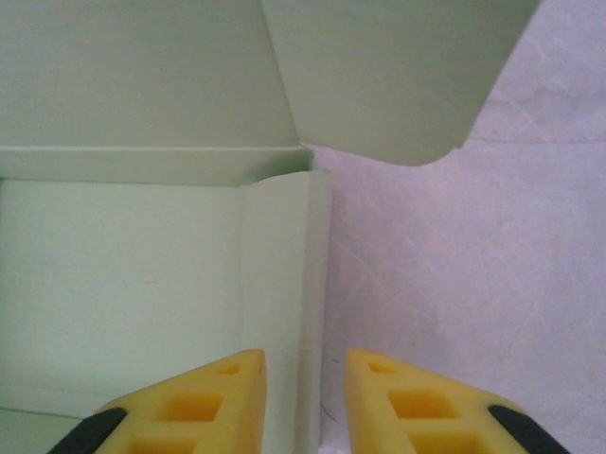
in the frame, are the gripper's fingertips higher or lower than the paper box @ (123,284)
lower
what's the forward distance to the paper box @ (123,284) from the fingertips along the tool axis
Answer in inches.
2.4 in
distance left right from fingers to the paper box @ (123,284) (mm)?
76 mm left
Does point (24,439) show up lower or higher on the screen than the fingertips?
lower
